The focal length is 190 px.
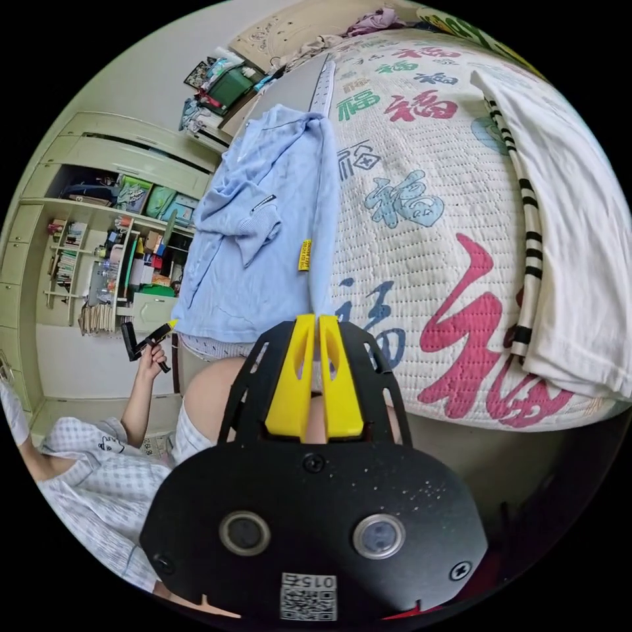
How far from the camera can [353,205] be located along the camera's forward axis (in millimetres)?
243

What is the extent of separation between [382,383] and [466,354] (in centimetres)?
14.8

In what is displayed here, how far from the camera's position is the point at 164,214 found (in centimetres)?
186.3

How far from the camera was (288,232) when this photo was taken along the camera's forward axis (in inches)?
11.26

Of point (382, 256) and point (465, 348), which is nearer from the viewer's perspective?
point (465, 348)

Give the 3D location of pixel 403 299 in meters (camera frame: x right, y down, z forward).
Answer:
(0.096, -0.023, 0.197)

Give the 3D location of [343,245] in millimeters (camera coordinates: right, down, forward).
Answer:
(36, -105, 254)

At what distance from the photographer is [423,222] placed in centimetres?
17.9

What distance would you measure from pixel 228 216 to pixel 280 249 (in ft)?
0.623

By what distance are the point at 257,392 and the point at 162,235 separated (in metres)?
3.065

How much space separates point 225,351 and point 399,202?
1.365ft

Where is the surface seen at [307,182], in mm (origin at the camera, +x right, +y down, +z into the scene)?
(-21, -240, 274)

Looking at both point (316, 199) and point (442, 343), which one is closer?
point (442, 343)

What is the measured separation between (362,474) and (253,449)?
0.033m

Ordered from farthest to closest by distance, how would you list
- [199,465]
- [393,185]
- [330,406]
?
1. [393,185]
2. [330,406]
3. [199,465]

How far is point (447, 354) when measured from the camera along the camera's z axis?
0.165 m

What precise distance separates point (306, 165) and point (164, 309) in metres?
2.694

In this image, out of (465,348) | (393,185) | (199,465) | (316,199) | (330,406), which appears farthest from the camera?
(316,199)

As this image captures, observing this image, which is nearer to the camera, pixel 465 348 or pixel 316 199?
pixel 465 348

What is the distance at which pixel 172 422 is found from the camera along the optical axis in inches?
82.83

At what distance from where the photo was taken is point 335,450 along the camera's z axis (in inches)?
1.86

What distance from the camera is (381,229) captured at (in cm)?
21.7

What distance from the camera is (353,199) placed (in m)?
0.243
